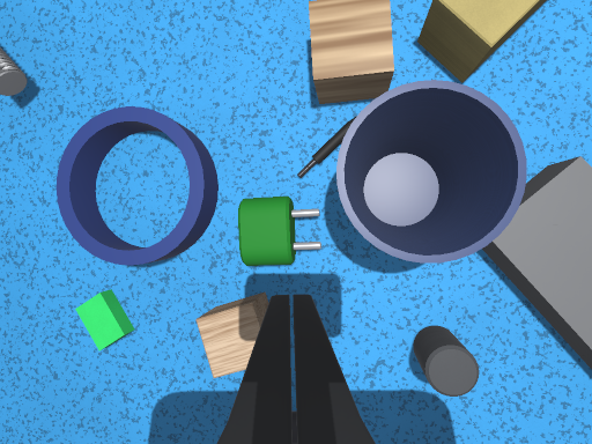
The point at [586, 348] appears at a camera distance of 189mm.
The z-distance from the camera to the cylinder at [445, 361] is 185mm.
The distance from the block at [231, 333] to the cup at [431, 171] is 144mm.
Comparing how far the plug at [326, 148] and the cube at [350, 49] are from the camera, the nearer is the cube.
